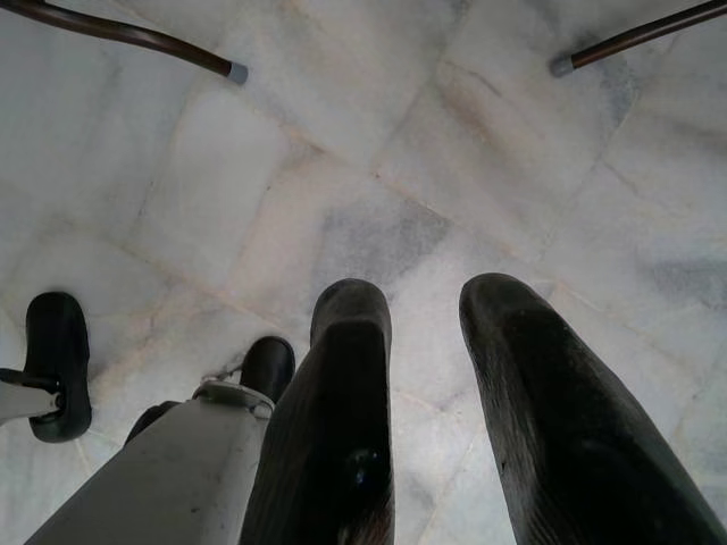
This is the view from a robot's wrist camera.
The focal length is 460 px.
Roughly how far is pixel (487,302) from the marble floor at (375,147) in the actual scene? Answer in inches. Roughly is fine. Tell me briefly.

23in

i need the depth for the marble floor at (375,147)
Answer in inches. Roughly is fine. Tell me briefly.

It's 25in away.

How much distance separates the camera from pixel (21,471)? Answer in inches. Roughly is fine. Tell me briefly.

It's 25in away.

